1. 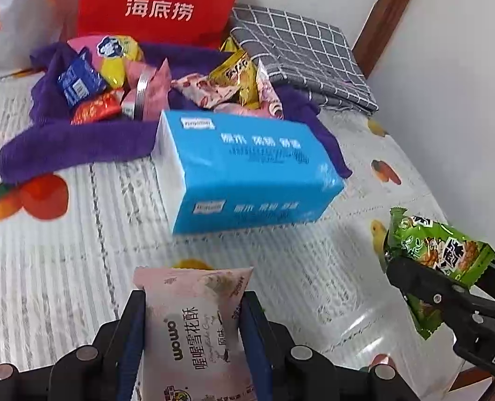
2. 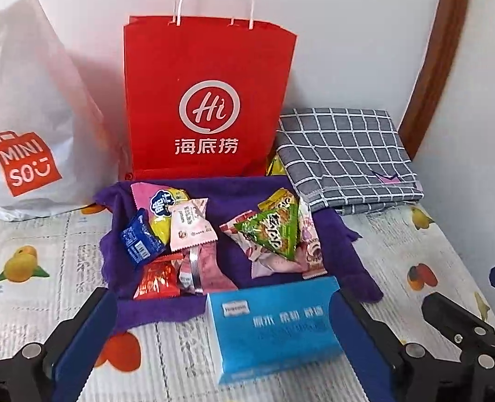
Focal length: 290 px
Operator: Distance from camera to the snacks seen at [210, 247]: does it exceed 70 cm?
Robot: no
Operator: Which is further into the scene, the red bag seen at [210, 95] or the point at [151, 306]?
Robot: the red bag seen at [210, 95]
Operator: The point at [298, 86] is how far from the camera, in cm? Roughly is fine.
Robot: 54 cm
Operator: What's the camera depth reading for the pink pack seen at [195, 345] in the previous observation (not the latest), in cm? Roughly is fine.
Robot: 9 cm
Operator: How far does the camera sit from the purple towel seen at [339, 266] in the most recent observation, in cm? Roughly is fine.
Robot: 38 cm
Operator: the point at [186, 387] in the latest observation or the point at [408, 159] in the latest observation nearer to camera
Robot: the point at [186, 387] in the latest observation
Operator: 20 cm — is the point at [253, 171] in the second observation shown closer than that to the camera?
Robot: no
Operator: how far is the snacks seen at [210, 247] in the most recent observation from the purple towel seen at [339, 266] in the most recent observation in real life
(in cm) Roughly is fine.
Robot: 19 cm
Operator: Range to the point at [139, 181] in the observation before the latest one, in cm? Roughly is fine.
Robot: 24 cm
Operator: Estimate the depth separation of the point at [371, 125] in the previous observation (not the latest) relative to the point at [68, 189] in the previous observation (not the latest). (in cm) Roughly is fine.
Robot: 36 cm
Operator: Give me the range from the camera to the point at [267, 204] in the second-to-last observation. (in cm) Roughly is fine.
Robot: 23 cm
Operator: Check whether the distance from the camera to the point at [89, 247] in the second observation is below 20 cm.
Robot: no
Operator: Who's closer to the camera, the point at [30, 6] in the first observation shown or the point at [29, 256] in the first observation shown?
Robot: the point at [29, 256] in the first observation shown
